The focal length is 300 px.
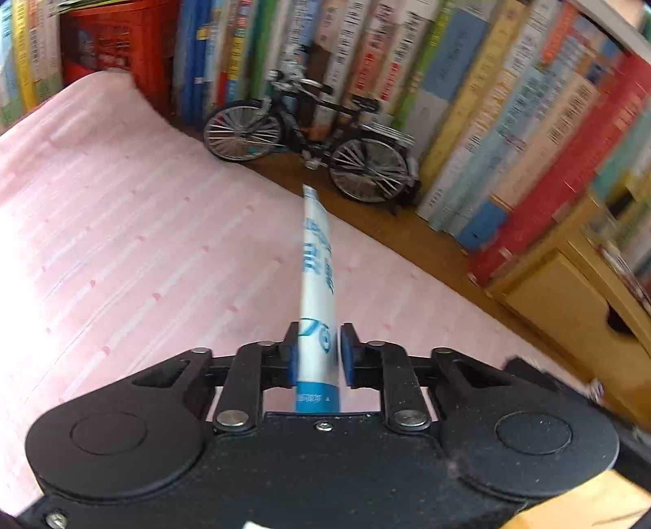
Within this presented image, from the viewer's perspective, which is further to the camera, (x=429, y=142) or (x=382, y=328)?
(x=429, y=142)

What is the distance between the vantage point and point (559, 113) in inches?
5.72

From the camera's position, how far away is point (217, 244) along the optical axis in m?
0.205

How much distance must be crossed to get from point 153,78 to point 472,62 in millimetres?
288

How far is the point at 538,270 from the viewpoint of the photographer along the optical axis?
198 mm

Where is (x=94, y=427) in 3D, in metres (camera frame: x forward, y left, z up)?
(0.044, 0.050, -0.038)

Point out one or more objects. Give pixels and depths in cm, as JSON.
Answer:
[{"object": "pink striped cloth", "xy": [122, 244], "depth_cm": 18.5}]

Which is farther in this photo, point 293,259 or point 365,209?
point 365,209

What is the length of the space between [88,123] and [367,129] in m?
0.268

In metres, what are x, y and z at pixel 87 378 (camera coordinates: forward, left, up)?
(0.131, 0.142, -0.074)

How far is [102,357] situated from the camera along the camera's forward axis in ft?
0.464

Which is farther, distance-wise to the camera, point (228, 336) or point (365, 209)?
point (365, 209)

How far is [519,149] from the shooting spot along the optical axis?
0.182 m

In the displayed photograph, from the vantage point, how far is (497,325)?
22.4 centimetres

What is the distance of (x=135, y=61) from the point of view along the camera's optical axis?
21.0 cm

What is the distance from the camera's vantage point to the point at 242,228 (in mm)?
217

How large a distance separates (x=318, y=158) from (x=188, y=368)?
205 mm

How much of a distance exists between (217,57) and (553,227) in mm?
303
